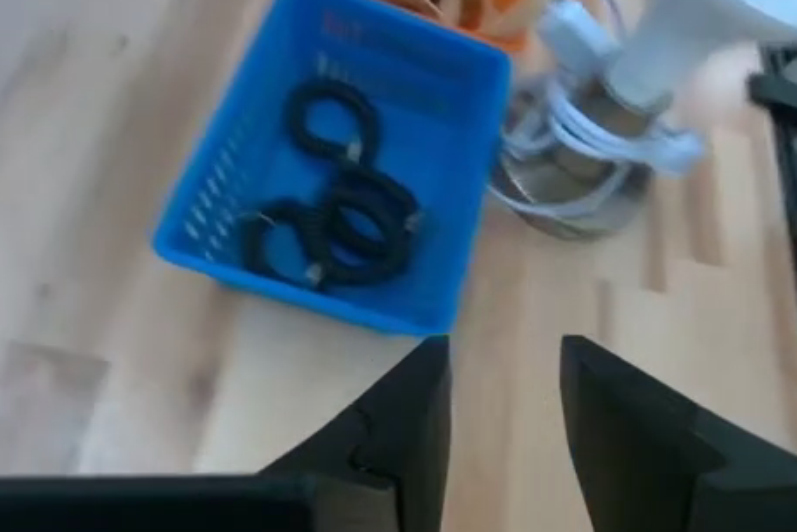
Operator: the depth at the blue basket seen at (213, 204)?
Robot: roughly 23.6 cm
Operator: Sideways distance, fingertips to the blue basket?
Robot: left 11.4 cm
